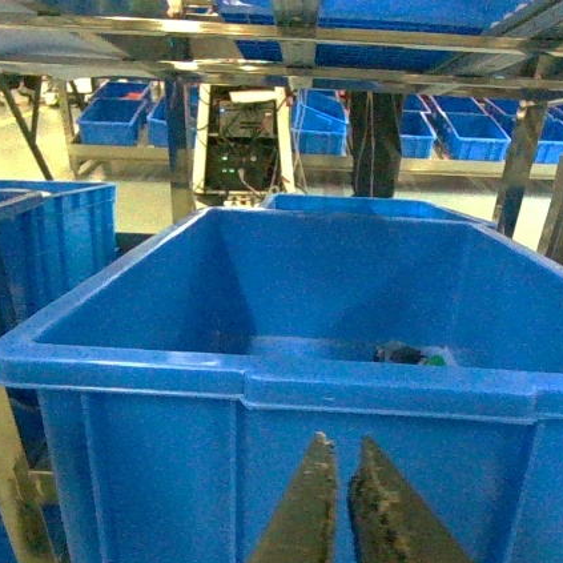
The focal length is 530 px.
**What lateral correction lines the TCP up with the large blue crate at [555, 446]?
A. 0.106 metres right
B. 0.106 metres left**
A.

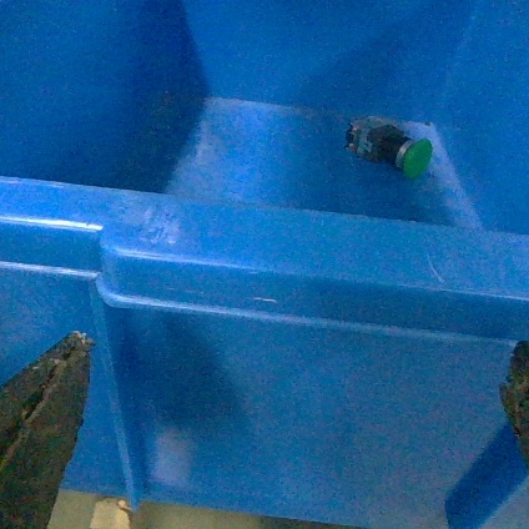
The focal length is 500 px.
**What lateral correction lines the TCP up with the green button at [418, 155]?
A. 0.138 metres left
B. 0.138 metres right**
B.

